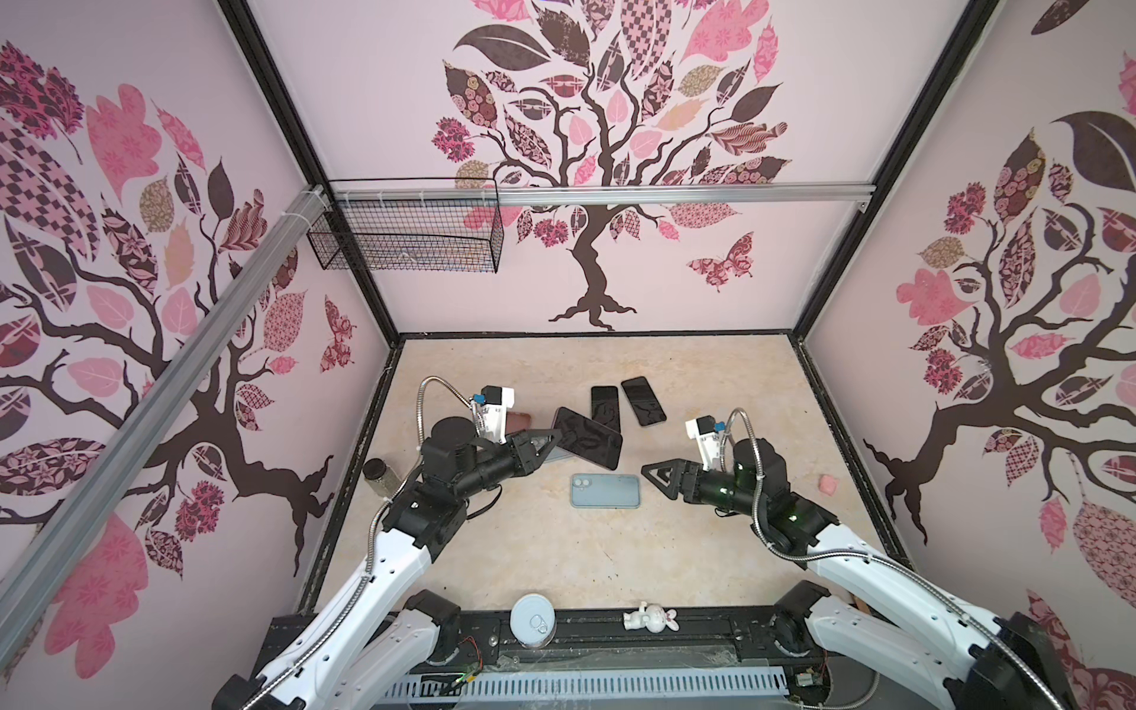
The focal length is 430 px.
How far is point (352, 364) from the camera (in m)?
1.066
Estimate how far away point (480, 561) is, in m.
0.853
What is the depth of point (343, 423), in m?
0.980
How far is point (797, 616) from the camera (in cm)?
64.6
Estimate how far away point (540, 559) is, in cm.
84.5
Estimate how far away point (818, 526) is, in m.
0.576
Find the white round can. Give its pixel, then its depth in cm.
(533, 622), 72.1 cm
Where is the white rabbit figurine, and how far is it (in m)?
(652, 617), 0.746 m
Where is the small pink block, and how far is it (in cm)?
(826, 483), 92.7 cm
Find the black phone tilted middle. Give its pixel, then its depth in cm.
(641, 397), 108.3 cm
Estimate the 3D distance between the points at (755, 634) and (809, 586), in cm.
14.8
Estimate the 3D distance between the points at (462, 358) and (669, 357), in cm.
56.9
